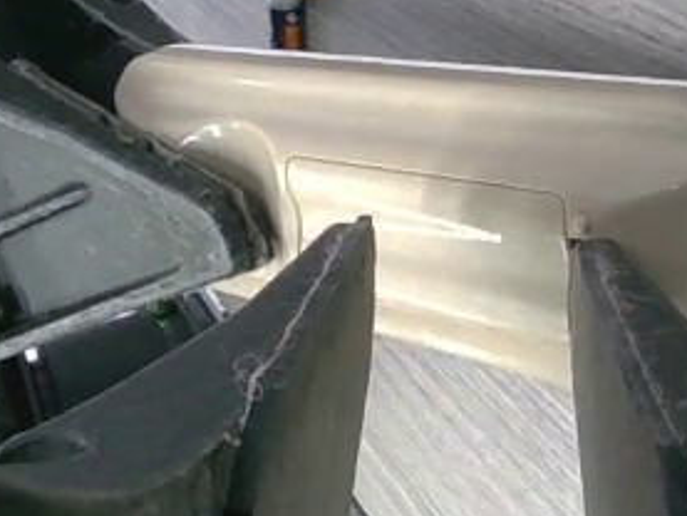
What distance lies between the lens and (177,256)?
0.655 feet

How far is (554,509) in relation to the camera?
0.764ft

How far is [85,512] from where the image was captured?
0.158 ft

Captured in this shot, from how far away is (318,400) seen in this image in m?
0.103

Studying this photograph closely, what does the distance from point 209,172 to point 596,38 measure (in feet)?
0.244

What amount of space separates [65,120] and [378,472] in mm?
165

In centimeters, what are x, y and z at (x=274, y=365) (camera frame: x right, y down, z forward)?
(-0.6, 0.9, 9.7)

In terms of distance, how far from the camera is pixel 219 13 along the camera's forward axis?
0.372 m

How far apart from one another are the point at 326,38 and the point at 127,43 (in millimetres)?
65

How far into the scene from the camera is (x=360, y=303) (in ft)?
0.437

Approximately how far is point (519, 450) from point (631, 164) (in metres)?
0.112

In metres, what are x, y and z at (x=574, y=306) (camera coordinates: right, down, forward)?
(0.030, 0.006, 0.136)

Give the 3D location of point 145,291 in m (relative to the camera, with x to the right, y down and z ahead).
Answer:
(-0.036, 0.006, 0.207)

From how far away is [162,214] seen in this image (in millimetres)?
198

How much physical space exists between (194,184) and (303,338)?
97 mm

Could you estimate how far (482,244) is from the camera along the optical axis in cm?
16.2

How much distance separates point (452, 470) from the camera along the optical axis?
279mm
